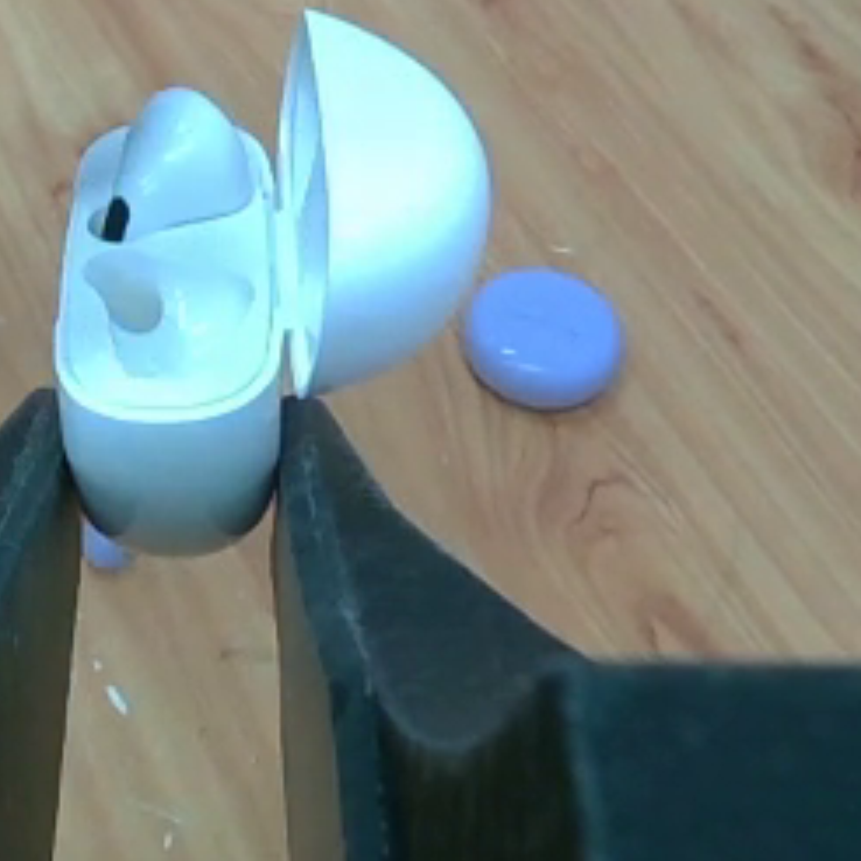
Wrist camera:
ok so the purple disc and the white charging case, which one is further away from the camera in this shot
Answer: The purple disc.
How wide does the purple disc measure?
Answer: 49 mm.
